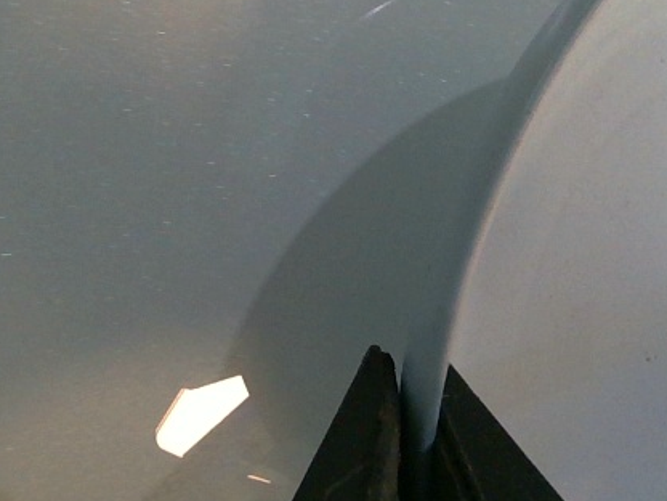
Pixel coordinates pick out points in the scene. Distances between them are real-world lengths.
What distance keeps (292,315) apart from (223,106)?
4.6cm

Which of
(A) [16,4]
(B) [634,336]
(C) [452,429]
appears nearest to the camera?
(C) [452,429]

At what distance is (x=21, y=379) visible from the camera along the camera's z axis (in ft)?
0.389

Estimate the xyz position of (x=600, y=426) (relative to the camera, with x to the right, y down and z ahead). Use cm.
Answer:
(5.5, 3.6, 13.0)

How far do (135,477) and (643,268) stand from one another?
111 millimetres

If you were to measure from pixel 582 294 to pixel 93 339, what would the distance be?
9.4cm

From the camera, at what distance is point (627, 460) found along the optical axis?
0.137 metres

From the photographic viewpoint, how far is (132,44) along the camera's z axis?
121 millimetres

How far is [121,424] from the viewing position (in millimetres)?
127

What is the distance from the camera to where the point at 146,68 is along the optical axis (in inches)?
4.82

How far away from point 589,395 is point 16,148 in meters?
0.118

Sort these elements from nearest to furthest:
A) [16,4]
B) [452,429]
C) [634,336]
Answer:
[452,429] → [16,4] → [634,336]

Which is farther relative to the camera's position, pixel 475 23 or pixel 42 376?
pixel 475 23

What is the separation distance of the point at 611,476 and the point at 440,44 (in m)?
0.102

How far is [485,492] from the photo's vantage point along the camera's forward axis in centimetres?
7.1

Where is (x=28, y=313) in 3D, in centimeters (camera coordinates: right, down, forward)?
(-5.6, 1.2, 11.8)

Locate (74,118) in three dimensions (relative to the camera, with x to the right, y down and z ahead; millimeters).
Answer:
(-48, -24, 118)

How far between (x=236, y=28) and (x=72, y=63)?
33 millimetres

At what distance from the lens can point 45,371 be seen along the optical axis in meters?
0.120

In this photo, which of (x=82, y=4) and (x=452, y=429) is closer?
(x=452, y=429)

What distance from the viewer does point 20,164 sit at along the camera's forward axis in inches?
4.51

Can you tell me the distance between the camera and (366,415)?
82mm

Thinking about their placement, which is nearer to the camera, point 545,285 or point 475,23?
point 545,285
